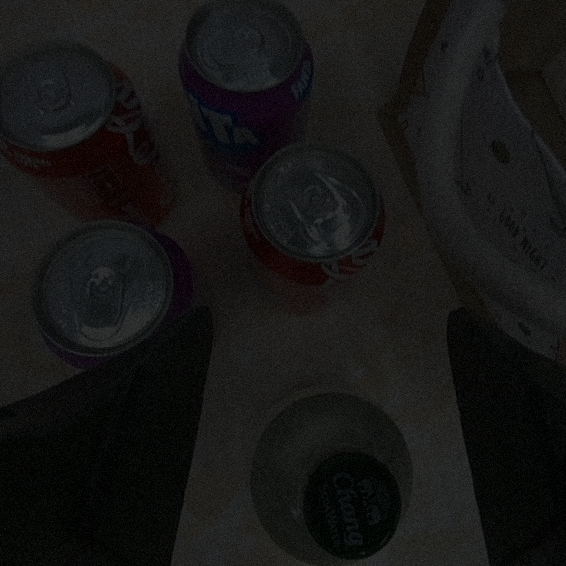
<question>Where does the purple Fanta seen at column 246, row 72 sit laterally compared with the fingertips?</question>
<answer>left by 39mm</answer>
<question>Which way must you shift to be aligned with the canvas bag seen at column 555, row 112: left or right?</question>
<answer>right</answer>
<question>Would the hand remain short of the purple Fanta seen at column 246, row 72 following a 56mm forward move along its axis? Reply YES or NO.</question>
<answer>YES</answer>
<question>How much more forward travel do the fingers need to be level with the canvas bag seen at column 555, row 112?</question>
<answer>238mm</answer>
